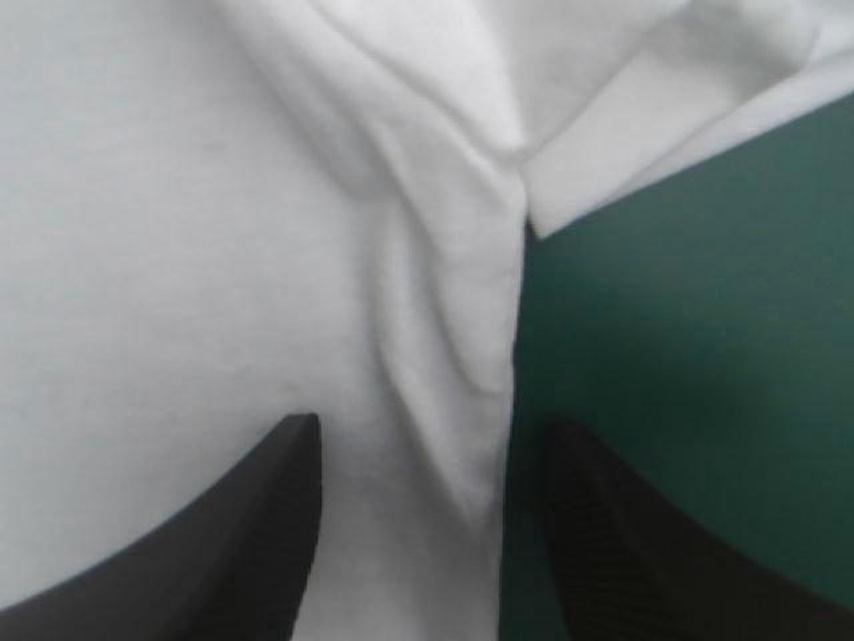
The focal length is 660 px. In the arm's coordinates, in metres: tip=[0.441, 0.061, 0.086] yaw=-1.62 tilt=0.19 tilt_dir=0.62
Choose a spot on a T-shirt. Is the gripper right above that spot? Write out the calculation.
T-shirt: pixel (174, 226)
Spot straight below the gripper: (433, 459)
Error right in the image ≈ -0.047 m
Error up in the image ≈ 0.043 m
Image right, in the arm's axes = (cos(yaw), sin(yaw)) = (cos(-1.62), sin(-1.62)) = (-0.049, -0.999)
Image up, in the arm's axes = (-sin(yaw), cos(yaw)) = (0.999, -0.049)
Move = error right × image right + error up × image up = -0.047 × (-0.049, -0.999) + 0.043 × (0.999, -0.049) = (0.045, 0.045) m
New position = tip + move = (0.441, 0.061) + (0.045, 0.045) = (0.486, 0.106) m
Distance to move = √(0.045² + 0.045²) = 0.064 m
Lined up (within 0.02 m)? 0.064 ≥ 0.02, so no
